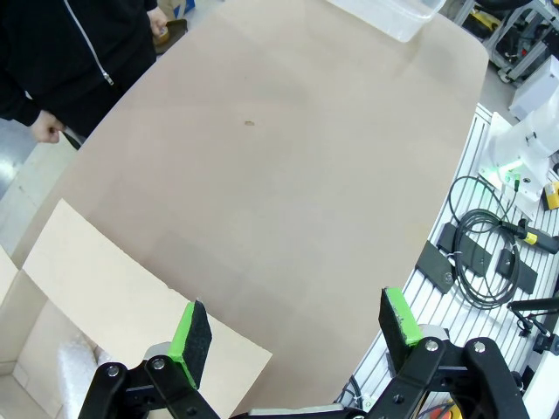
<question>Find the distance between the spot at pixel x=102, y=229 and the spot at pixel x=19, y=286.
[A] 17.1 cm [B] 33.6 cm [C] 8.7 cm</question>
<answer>[A]</answer>
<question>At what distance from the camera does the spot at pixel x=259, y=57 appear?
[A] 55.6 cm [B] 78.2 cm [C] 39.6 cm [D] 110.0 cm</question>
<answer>[A]</answer>
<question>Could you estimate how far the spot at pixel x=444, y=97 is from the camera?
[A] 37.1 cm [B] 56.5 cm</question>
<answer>[B]</answer>
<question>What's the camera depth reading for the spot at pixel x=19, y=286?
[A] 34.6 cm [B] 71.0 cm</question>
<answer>[A]</answer>
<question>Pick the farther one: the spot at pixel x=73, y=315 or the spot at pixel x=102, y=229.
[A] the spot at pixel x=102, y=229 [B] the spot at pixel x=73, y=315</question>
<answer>[A]</answer>
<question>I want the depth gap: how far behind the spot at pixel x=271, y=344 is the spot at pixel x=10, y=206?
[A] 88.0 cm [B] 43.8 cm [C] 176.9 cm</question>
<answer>[A]</answer>
